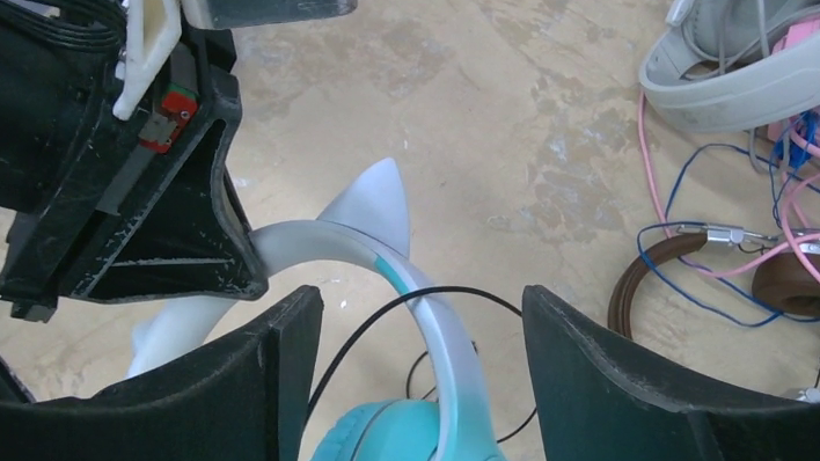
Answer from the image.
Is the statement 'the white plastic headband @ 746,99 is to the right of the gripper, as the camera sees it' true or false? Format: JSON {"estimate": "true"}
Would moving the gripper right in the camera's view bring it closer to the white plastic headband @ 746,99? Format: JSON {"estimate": "yes"}
